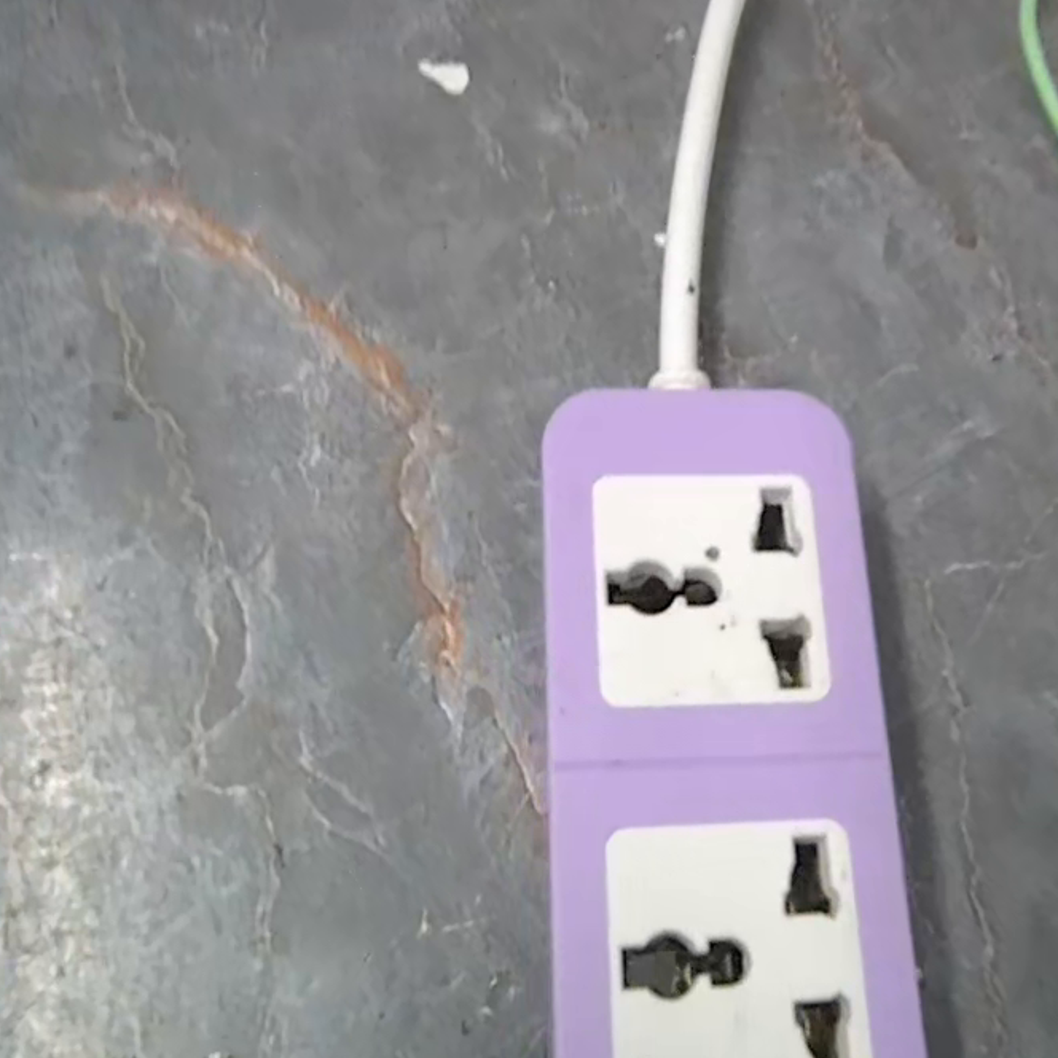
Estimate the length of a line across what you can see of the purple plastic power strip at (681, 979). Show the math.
Actual size ~ 4.8 cm
Endpoints: (555, 982), (915, 974)
Size in pixels = sqrt((915 - 555)**2 + (982 - 974)**2) = 360 px
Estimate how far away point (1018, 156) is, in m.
0.23
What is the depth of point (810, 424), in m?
0.17
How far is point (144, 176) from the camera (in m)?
0.20
